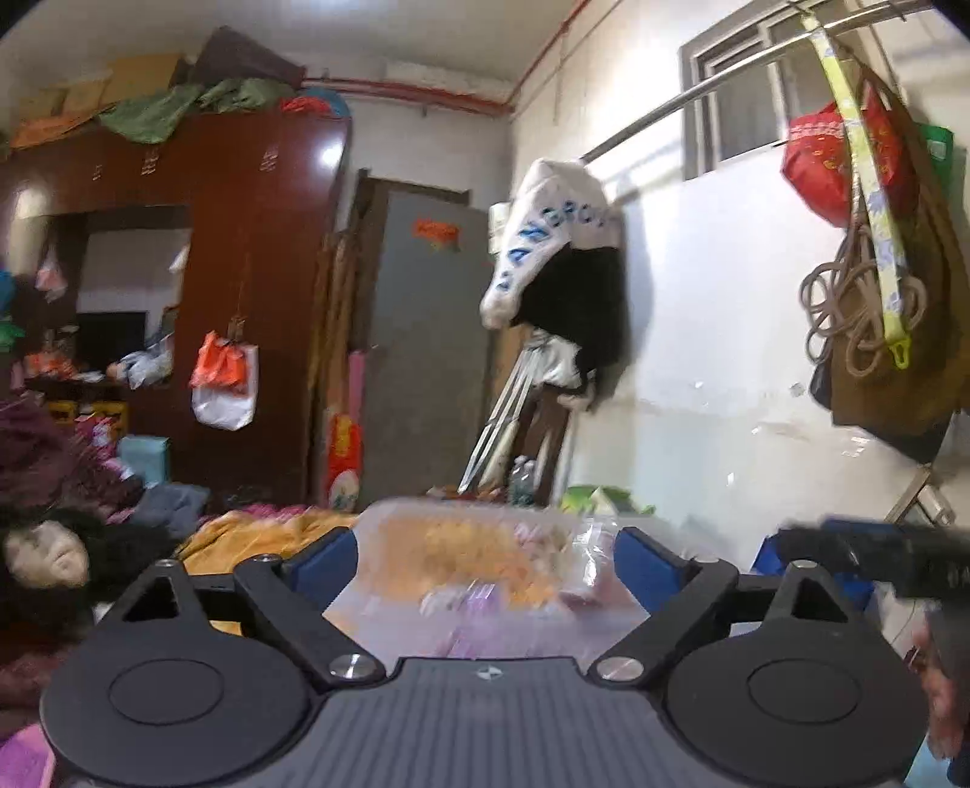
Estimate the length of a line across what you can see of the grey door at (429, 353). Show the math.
True span ≈ 71.8 cm
Edges: (370, 348), (487, 359)
Apparent span = sqrt((487 - 370)^2 + (359 - 348)^2) = 118 px
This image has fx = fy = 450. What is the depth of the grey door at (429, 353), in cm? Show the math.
Depth = focal length * true span / apparent span = 450 * 71.8 / 118 = 273.8 cm
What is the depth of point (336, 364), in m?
2.52
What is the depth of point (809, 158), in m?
0.50
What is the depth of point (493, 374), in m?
2.79
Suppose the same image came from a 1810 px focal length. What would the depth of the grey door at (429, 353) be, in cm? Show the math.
Depth = focal length * true span / apparent span = 1810 * 71.8 / 118 = 1101.3 cm
